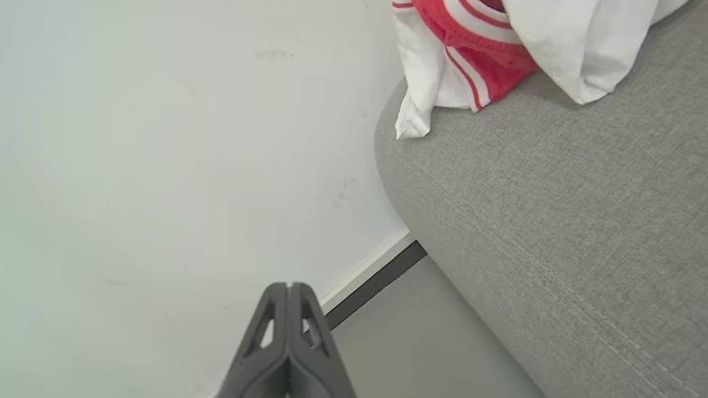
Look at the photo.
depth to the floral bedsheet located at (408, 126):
can't see any floral bedsheet
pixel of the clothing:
(468, 15)
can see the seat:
yes
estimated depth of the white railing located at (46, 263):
can't see any white railing
